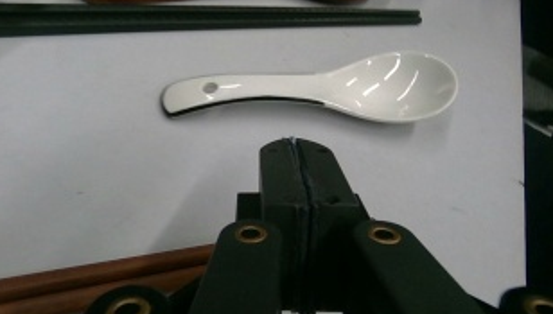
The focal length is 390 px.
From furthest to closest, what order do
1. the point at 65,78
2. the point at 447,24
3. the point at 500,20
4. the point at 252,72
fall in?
the point at 500,20 > the point at 447,24 > the point at 252,72 > the point at 65,78

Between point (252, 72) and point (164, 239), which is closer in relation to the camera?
point (164, 239)

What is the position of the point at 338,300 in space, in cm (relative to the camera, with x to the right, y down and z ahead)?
(1.2, 2.8, 7.6)

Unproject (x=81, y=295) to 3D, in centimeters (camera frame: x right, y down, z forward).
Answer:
(-5.8, 4.1, 11.3)

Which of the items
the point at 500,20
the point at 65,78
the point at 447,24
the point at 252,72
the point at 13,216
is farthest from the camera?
the point at 500,20

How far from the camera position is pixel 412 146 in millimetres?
187

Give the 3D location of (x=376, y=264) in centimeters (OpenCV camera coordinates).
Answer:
(1.5, 1.7, 6.1)

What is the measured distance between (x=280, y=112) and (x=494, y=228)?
10.5 centimetres

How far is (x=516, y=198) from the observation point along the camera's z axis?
0.608 ft

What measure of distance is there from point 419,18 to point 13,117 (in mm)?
230

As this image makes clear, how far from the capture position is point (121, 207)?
133 millimetres

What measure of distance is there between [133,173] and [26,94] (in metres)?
0.056

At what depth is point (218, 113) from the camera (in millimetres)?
168

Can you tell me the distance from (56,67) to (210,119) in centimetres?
6.9

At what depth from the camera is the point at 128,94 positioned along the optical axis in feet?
0.527

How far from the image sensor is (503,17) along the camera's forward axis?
0.934 ft

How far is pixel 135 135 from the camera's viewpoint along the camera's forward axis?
15.1 centimetres

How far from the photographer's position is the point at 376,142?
0.182m

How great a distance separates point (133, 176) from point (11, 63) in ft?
0.243

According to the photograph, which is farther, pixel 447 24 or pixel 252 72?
pixel 447 24

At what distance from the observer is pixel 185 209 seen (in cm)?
13.9

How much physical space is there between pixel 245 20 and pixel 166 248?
0.417 ft

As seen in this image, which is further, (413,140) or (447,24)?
(447,24)
